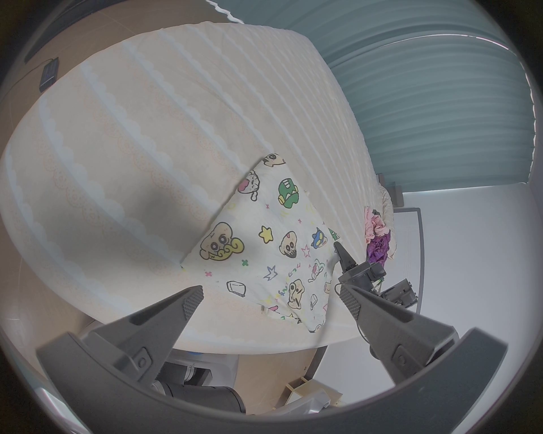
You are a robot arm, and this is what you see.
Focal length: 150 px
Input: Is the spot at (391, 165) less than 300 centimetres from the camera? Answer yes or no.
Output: Yes
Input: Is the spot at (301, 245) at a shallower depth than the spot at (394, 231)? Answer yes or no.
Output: Yes
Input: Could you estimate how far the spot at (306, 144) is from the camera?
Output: 34.9 centimetres
